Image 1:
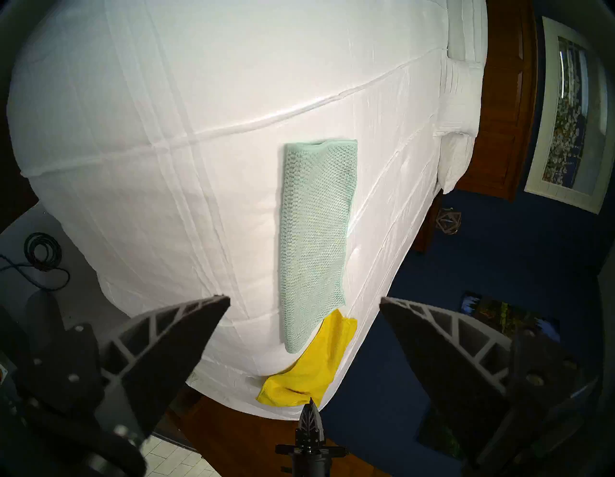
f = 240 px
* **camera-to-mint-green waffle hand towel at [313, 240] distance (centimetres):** 28.3
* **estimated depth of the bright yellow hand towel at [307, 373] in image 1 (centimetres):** 40.2
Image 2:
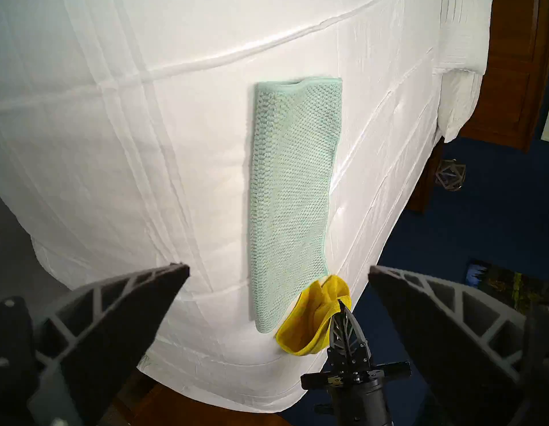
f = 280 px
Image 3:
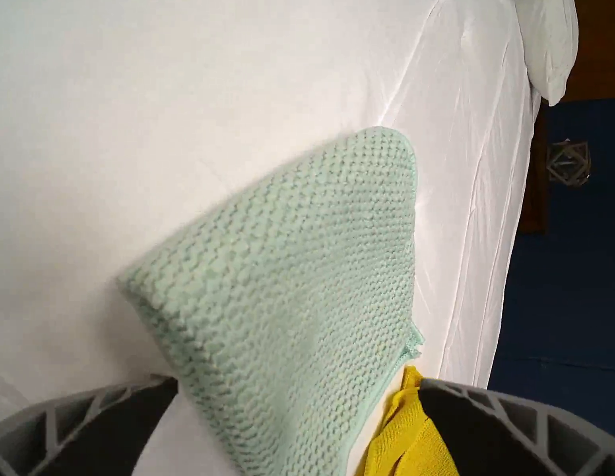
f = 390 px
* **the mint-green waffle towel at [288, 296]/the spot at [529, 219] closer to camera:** mint-green waffle towel at [288, 296]
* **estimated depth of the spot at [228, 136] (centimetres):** 12.8
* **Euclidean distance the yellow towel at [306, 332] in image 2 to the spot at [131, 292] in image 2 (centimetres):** 39.8
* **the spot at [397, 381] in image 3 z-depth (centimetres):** 26.5
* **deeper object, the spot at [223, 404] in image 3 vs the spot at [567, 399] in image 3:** spot at [567, 399] in image 3
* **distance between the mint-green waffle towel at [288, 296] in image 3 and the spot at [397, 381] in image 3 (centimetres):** 16.1
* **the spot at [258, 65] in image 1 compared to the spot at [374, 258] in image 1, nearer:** spot at [258, 65] in image 1
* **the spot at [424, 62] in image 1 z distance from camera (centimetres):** 64.6
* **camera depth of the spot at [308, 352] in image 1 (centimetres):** 39.6
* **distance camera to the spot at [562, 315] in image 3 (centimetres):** 153.3
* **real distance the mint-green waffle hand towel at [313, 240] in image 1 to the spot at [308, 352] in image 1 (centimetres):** 22.5
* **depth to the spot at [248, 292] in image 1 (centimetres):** 24.9
